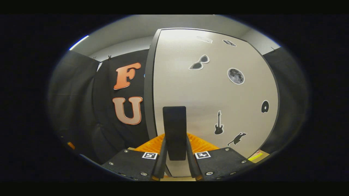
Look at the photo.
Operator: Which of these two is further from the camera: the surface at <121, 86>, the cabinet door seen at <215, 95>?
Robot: surface at <121, 86>
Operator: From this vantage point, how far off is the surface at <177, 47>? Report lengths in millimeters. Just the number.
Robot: 138
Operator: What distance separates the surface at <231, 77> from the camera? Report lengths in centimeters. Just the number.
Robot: 13.6
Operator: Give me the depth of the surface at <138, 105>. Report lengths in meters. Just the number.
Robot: 0.623
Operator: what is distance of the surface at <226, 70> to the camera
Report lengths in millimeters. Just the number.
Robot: 135
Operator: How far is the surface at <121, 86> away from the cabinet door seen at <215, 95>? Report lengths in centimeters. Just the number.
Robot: 73.4
